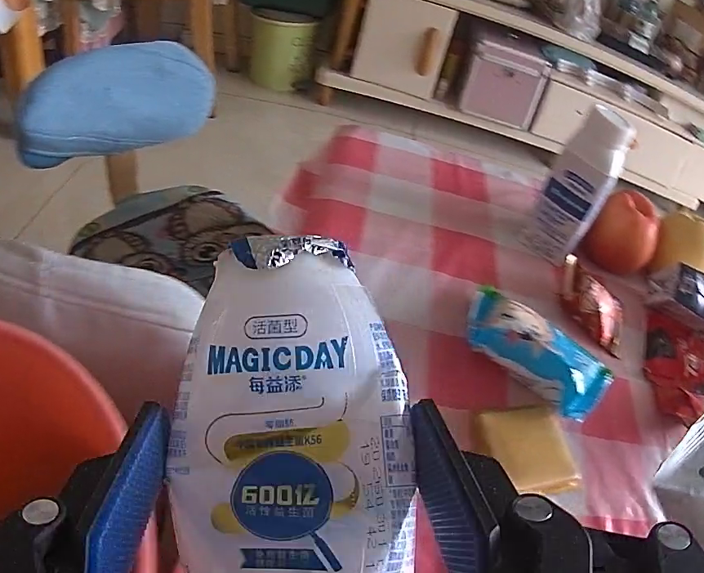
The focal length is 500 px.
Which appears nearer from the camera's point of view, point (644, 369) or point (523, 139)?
point (644, 369)

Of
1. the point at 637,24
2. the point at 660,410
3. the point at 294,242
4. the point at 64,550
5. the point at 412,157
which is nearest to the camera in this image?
the point at 64,550

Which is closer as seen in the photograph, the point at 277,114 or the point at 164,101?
the point at 164,101

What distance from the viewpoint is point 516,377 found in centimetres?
30.5

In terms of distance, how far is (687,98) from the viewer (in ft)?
4.036

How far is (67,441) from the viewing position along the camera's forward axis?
208 mm

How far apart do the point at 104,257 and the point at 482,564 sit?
58.7 centimetres

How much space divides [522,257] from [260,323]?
13.46 inches

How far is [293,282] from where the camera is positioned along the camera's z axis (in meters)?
0.116

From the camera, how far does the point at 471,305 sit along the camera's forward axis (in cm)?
35.5

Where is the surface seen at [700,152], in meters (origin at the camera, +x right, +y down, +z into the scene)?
(1.158, -0.428, 1.319)

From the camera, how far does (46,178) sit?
101.3cm

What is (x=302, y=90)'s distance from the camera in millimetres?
1512

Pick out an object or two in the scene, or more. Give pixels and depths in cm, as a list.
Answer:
- yellow packet (528, 448): 26.9 cm
- blue-seated chair (120, 96): 51.1 cm
- white MAGICDAY yogurt bottle (291, 440): 10.2 cm
- blue snack wrapper (536, 354): 28.7 cm

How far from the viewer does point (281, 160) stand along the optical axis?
123.9cm

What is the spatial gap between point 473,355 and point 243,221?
16.20 inches

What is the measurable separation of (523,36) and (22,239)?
56.56 inches

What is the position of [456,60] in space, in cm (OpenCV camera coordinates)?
(31.6, -65.2, 134.1)
